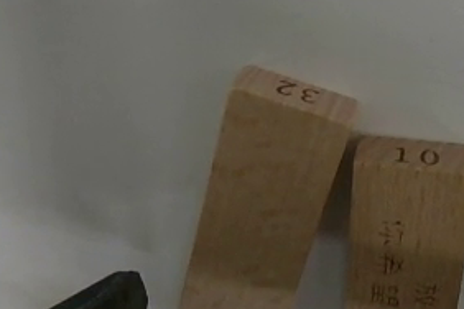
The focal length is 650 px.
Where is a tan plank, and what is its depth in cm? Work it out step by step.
Location: (413, 184)
Endpoints: (348, 285), (457, 295)
Size in pixels = √((457 − 348)² + (295 − 285)²) = 109 px
Real size ≈ 2.3 cm
Depth = focal length × real size ÷ size in pixels = 650 × 2.3 ÷ 109 = 13.7 cm
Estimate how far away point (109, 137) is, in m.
0.146
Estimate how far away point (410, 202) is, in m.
0.127
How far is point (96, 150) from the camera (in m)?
0.148
